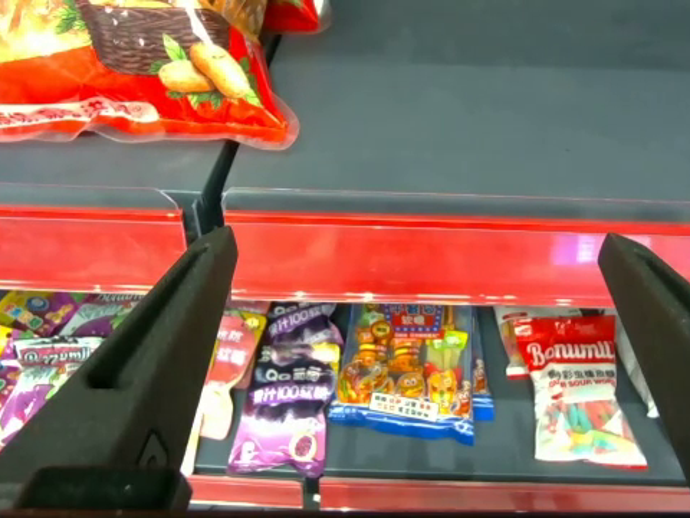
[INFO] farther item, pixel (65, 297) vs pixel (325, 379): pixel (65, 297)
[INFO] pixel (325, 379)–pixel (65, 297) distance: 37cm
[INFO] pixel (413, 465) depth: 49cm
